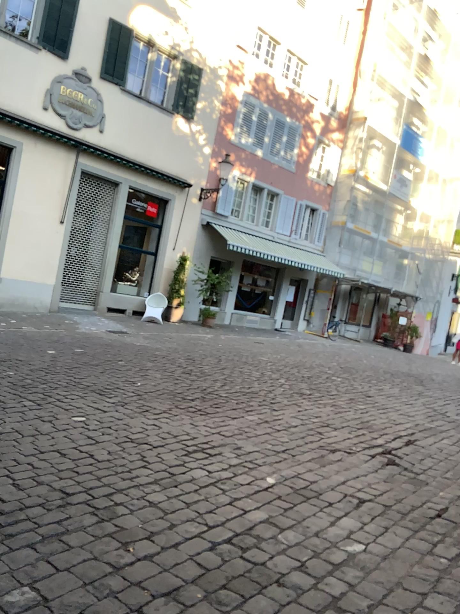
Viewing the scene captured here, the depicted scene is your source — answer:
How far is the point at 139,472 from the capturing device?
3.29 meters

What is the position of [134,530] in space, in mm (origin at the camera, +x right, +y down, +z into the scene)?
(-473, 1143, 2506)

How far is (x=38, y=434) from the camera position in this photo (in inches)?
152

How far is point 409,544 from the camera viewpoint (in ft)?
8.66

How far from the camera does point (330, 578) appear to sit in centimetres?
226

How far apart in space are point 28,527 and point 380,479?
7.85ft

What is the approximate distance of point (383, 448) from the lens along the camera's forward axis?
14.6 feet

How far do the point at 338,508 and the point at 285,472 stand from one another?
23.7 inches

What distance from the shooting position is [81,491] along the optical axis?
290 cm

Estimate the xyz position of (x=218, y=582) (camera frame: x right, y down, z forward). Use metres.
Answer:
(-0.05, 1.20, 2.14)

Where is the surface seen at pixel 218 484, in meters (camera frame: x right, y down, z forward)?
(-0.07, 1.18, 3.22)

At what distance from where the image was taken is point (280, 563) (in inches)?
91.9

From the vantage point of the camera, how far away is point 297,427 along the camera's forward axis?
4871 millimetres

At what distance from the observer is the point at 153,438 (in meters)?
4.04
